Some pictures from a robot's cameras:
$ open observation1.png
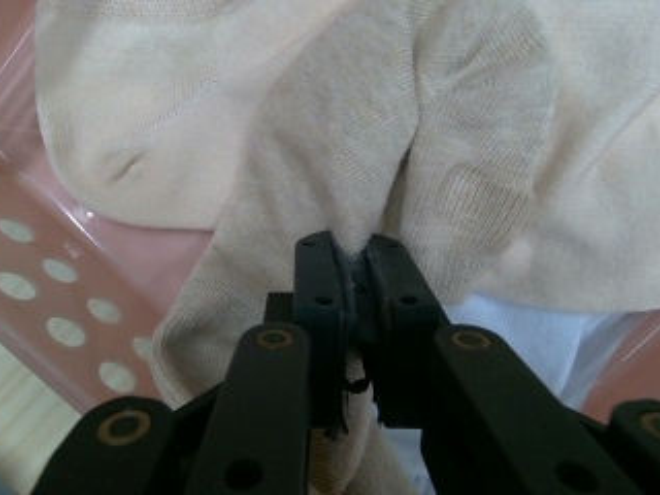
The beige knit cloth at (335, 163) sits 85 millimetres from the camera.
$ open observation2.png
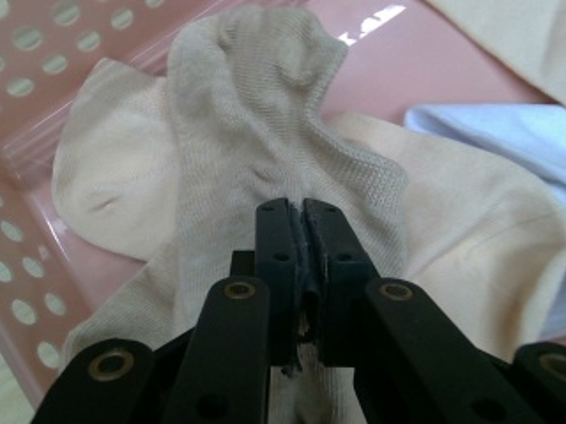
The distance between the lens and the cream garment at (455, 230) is 124 millimetres.
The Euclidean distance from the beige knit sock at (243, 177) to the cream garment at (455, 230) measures 69 millimetres.
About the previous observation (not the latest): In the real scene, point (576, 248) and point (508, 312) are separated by 23 millimetres, point to point.
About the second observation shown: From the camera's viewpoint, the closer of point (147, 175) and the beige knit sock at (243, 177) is the beige knit sock at (243, 177).
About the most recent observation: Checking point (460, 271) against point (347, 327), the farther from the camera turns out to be point (460, 271).
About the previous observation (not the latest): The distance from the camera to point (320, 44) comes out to 99 millimetres.
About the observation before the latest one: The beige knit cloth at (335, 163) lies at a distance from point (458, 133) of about 31 millimetres.
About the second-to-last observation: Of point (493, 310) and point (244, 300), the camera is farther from point (493, 310).
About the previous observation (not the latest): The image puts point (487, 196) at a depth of 102 millimetres.
